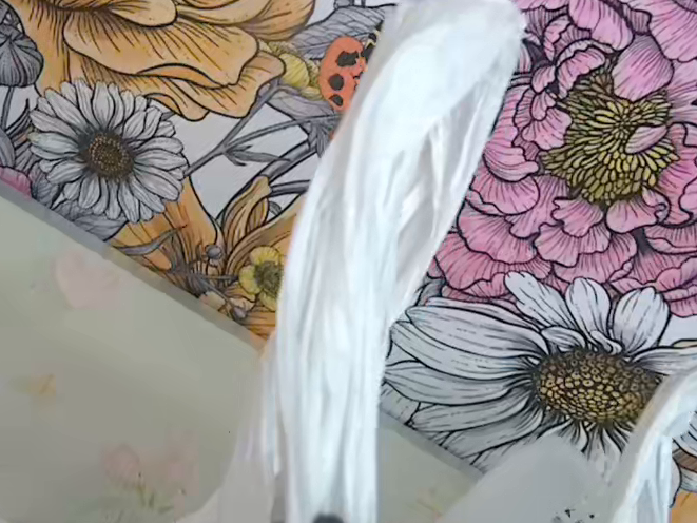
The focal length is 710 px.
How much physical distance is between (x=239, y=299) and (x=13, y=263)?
19.1cm

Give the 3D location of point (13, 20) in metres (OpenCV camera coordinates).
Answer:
(-0.249, -0.167, 0.495)

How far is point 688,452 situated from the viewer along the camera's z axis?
0.68m

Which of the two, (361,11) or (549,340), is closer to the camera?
(361,11)

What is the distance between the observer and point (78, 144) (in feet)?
1.82

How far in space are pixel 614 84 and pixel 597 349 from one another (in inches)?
8.88

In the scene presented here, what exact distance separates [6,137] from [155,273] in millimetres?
162

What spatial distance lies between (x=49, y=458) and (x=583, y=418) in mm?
448

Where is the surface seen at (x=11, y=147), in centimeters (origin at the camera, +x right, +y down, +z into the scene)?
(-27.8, -8.9, 56.1)

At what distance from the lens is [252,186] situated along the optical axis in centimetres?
55.9

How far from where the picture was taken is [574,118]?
50.2cm

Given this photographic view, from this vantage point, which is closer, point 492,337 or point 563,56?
point 563,56

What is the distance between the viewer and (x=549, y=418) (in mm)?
671

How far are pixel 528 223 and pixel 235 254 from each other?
0.24 meters

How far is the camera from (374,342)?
10.8 centimetres

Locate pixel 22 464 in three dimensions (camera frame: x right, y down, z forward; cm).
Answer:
(-20.0, 11.2, 44.1)

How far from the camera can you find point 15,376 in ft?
1.54

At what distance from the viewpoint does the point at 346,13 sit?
470 millimetres

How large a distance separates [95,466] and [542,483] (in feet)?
1.12

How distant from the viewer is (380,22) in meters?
0.47

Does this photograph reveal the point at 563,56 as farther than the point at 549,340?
No
